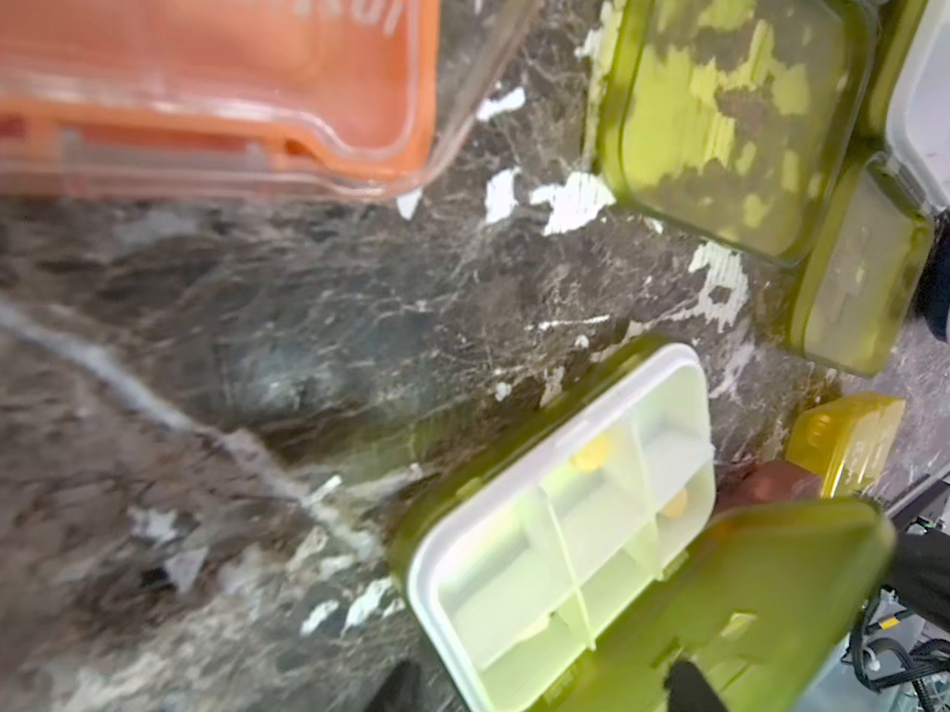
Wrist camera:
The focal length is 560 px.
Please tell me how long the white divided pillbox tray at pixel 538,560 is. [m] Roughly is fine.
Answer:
It's 0.09 m long.
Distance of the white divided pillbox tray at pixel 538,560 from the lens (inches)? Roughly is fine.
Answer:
About 5 in from the camera.
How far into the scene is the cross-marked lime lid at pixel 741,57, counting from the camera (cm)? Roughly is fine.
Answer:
About 14 cm from the camera.
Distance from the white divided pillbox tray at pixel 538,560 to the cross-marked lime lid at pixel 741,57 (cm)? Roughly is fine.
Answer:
Approximately 13 cm.
